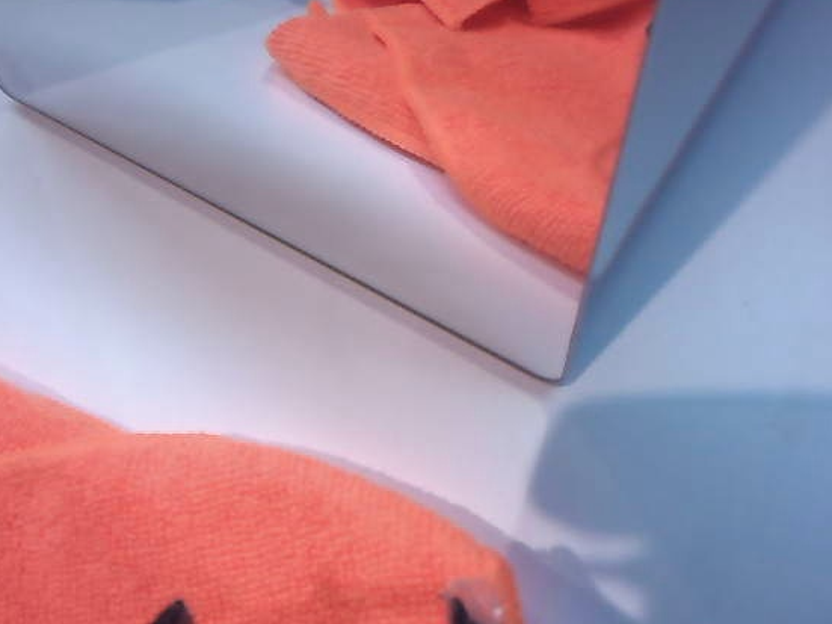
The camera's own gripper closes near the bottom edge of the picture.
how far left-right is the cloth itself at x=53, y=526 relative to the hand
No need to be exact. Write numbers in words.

sixty-seven millimetres to the left

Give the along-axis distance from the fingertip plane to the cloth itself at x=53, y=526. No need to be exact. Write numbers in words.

forty-eight millimetres

